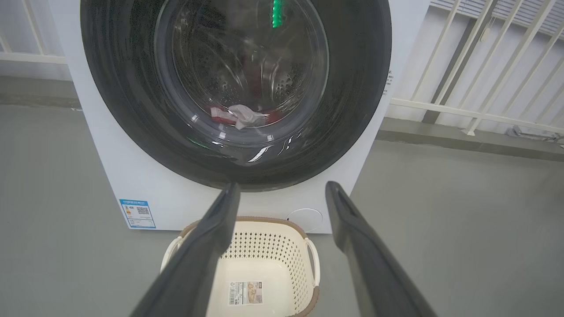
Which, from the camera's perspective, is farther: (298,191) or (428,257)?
(428,257)

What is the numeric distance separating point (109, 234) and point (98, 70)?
483 mm

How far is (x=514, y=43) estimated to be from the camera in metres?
1.285

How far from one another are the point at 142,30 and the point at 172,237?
20.51 inches

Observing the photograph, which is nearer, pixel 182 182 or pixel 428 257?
pixel 182 182

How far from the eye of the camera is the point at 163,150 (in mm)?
420

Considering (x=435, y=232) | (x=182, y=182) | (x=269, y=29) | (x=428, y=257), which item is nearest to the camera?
(x=269, y=29)

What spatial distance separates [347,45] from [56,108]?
5.358ft

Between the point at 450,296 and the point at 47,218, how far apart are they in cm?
121.4

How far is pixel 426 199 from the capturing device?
37.85 inches

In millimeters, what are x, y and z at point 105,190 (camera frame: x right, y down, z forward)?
(-622, 69, 725)

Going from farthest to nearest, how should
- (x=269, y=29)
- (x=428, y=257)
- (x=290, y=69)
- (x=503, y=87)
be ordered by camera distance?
(x=503, y=87)
(x=428, y=257)
(x=290, y=69)
(x=269, y=29)

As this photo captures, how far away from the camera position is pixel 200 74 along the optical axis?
449 mm

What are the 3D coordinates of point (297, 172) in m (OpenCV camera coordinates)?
(0.029, 0.004, 0.462)

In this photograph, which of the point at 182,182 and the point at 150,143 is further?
the point at 182,182

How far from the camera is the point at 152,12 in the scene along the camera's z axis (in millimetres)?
318

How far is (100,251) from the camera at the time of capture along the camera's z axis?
556 millimetres

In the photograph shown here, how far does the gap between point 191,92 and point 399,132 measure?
1349 millimetres

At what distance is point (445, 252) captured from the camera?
0.731 m

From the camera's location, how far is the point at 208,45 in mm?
407

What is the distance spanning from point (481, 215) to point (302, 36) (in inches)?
43.46

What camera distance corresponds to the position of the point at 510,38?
1271 mm

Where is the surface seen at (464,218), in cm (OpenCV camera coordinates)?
(77.2, 20.1, 89.6)
